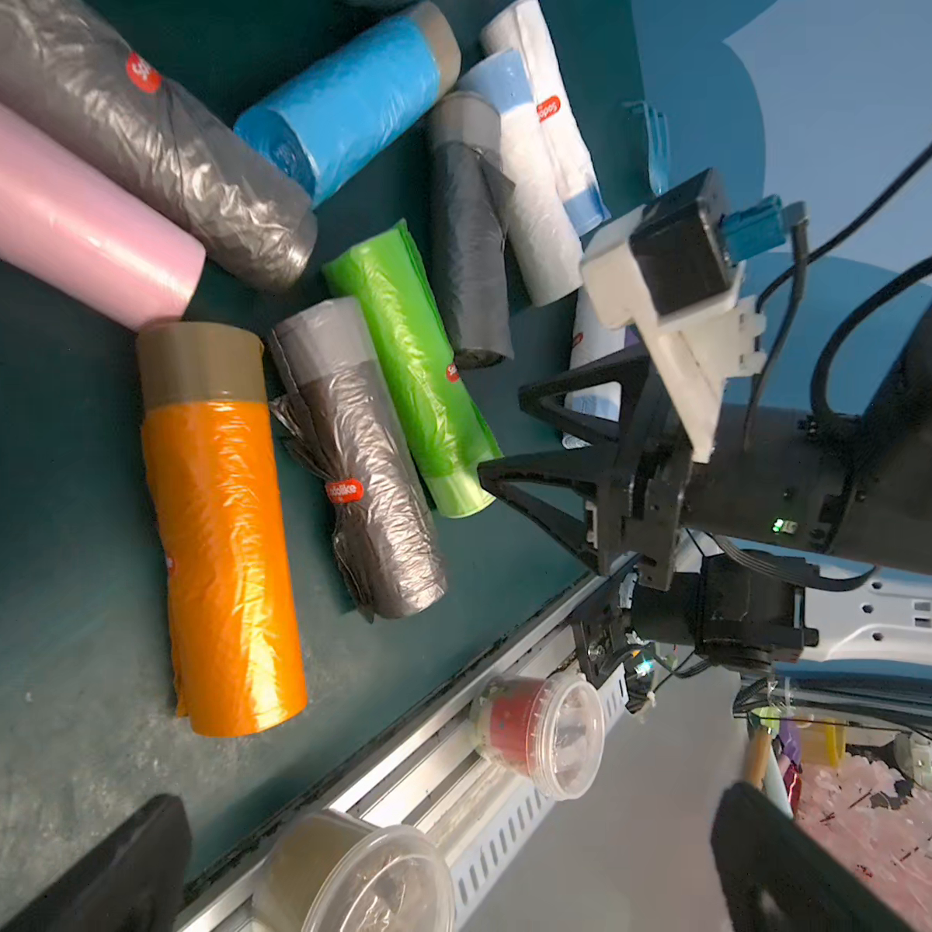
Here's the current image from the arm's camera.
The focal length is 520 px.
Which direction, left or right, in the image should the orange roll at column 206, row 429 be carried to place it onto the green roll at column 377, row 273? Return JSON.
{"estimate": "right"}
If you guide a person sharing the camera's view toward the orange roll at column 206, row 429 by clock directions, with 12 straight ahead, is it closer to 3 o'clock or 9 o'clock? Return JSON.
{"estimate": "9 o'clock"}
